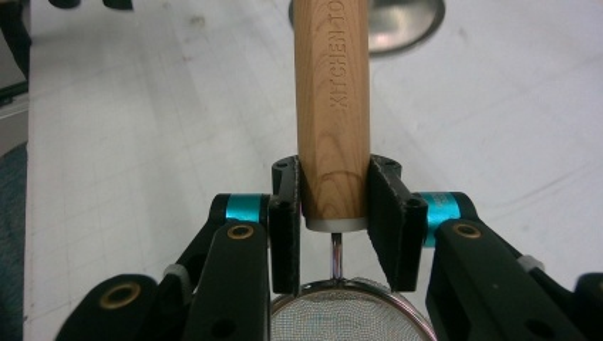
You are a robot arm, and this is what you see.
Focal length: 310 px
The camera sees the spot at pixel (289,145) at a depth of 232 mm.
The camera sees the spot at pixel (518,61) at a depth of 252 mm.
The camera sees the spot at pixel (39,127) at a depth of 264 mm.
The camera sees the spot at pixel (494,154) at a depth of 213 mm.
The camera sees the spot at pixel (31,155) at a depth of 249 mm.
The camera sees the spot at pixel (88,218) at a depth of 217 mm.
